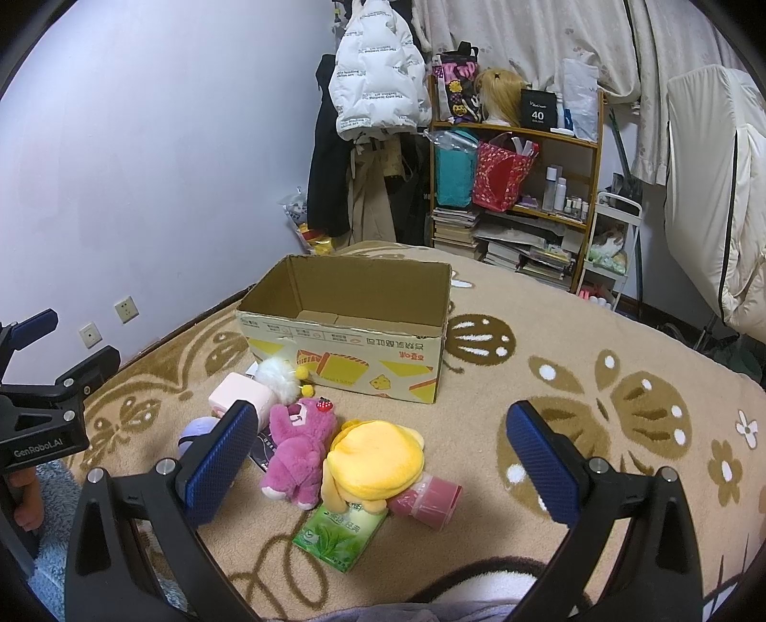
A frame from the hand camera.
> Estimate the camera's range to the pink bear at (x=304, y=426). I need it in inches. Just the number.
10.3
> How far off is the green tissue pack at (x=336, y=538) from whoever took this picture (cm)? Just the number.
19.2
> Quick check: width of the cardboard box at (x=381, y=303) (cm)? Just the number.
18.0
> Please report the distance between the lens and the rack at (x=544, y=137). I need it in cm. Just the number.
82.2
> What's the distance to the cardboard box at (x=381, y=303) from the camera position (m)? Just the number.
0.437
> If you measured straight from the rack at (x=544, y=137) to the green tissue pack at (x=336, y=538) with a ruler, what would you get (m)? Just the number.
1.235
